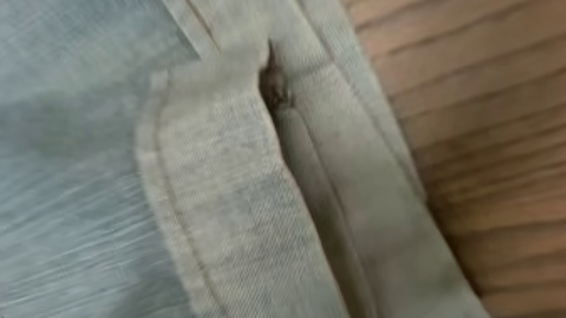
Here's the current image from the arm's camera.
If I'm looking through this camera, how far away is the spot at x=173, y=228?
A: 6.5 centimeters
B: 4.6 centimeters
C: 13.1 centimeters
D: 9.2 centimeters
-> C
is the spot at x=101, y=188 closer than 40 centimeters to the camera
A: No
B: Yes
-> B
Find the depth of the spot at x=183, y=136.
A: 3.1 centimeters
B: 6.4 centimeters
C: 13.0 centimeters
D: 1.5 centimeters
-> C
Which is farther out, the spot at x=277, y=154 or the spot at x=267, y=32?
A: the spot at x=267, y=32
B: the spot at x=277, y=154
-> A
is the spot at x=158, y=91 closer than 10 centimeters to the camera
A: No
B: Yes
-> A
